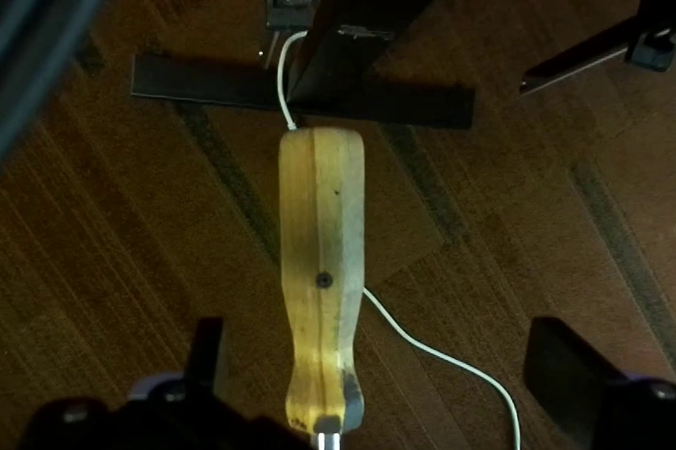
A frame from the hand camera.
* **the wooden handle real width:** 1.4 inches.
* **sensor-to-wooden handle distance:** 8.9 inches.
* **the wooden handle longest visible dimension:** 4.9 inches.
